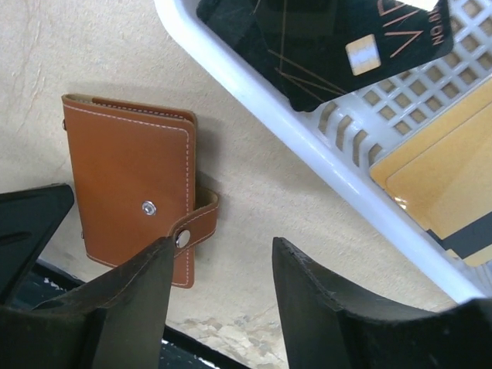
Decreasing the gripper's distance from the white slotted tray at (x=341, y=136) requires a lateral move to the right.
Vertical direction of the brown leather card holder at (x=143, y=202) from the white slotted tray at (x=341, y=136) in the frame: down
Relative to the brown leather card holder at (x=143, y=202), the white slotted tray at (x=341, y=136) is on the right in the image.
